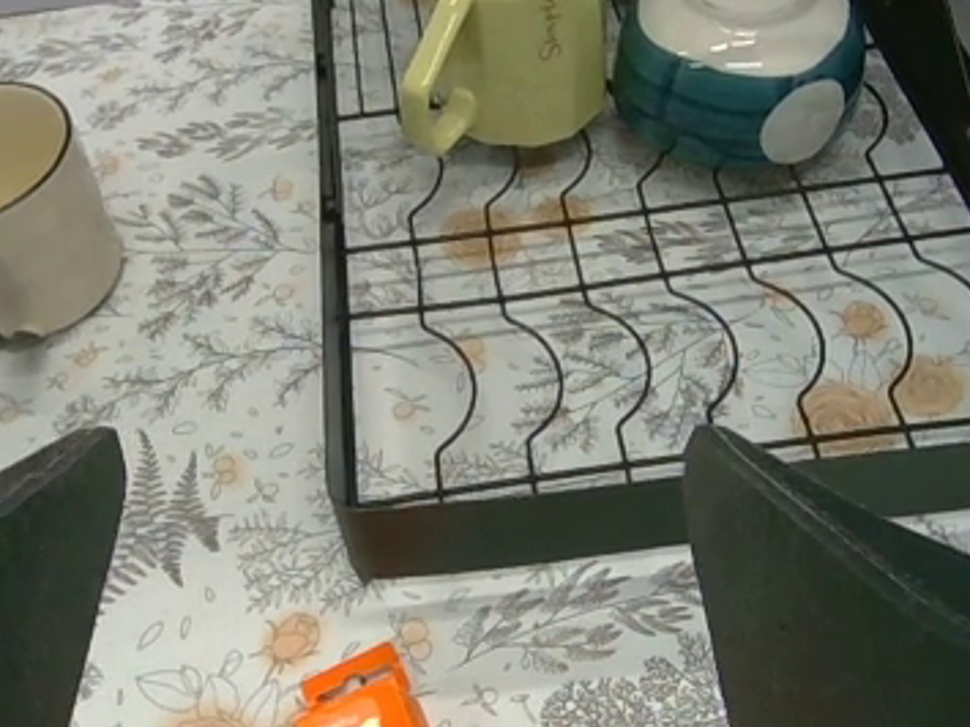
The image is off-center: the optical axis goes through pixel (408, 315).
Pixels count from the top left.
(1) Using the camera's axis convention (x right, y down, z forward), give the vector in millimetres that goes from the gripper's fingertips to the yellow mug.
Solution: (45, -128, 329)
